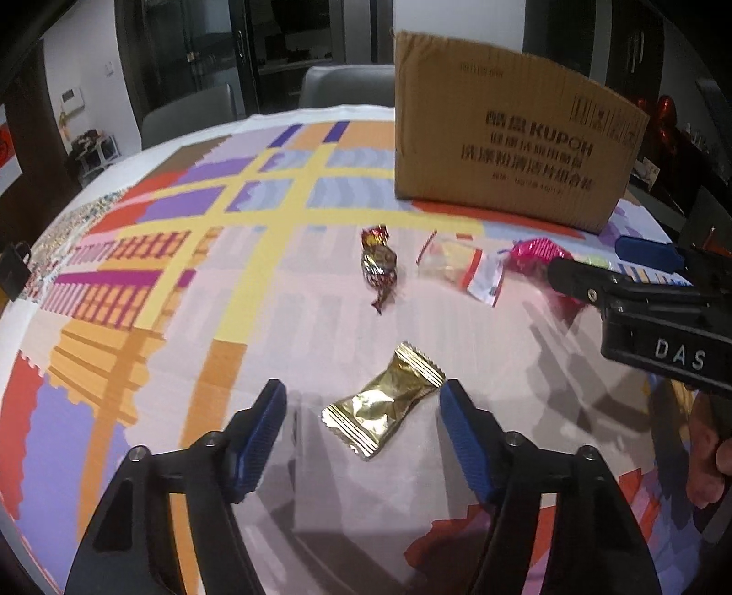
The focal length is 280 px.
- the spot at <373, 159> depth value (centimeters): 29
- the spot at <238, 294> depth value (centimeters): 17
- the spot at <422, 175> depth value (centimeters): 21
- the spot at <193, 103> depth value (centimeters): 54
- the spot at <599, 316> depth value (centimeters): 15
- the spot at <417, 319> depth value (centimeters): 16
